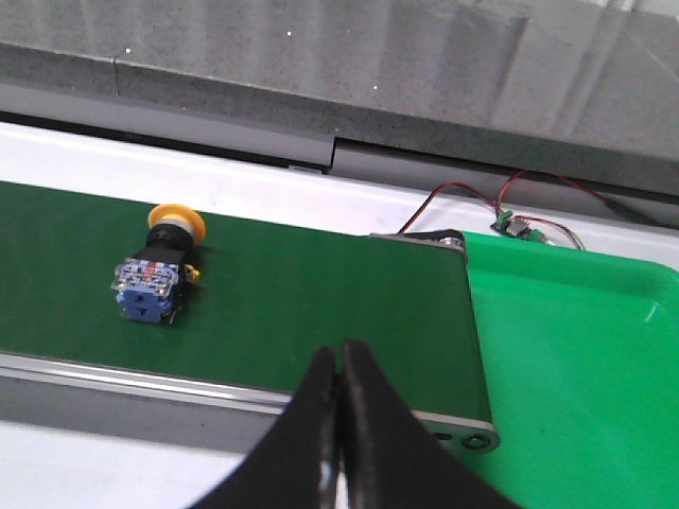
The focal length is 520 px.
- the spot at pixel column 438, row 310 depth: 359 millimetres
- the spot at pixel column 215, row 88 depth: 521 millimetres
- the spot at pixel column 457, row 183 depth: 577 millimetres
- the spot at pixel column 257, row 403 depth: 296 millimetres
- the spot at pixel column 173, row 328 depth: 317 millimetres
